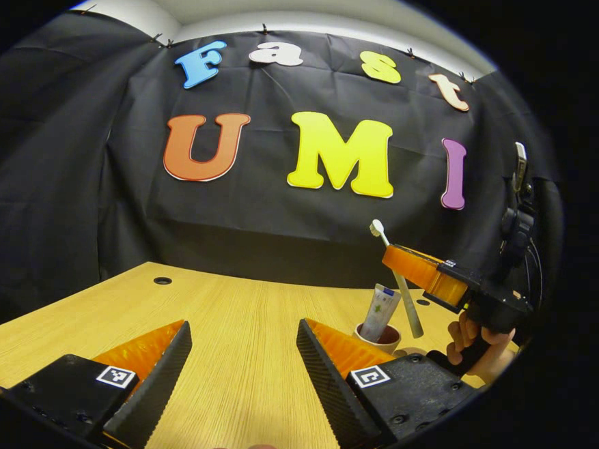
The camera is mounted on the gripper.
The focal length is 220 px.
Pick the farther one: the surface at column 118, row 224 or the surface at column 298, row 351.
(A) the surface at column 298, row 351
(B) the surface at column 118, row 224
B
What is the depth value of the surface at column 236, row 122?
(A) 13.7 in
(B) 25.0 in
B
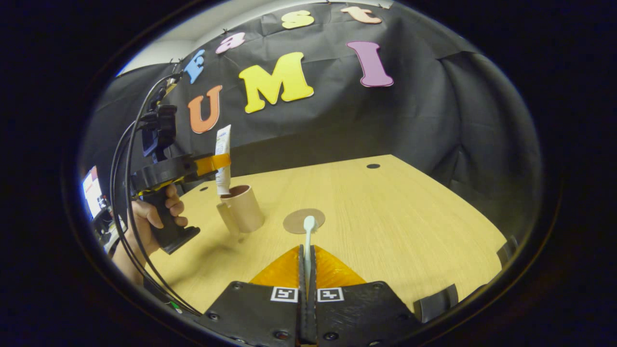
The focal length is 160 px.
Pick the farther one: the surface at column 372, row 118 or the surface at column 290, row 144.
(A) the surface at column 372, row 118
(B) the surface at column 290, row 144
B
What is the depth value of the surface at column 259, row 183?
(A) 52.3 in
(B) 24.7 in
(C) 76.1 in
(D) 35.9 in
B
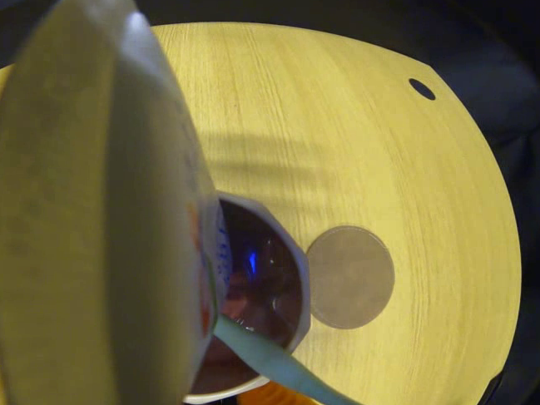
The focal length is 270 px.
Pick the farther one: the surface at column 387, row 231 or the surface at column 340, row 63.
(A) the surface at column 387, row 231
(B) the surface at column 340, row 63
B
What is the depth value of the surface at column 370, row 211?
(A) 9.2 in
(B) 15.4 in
A
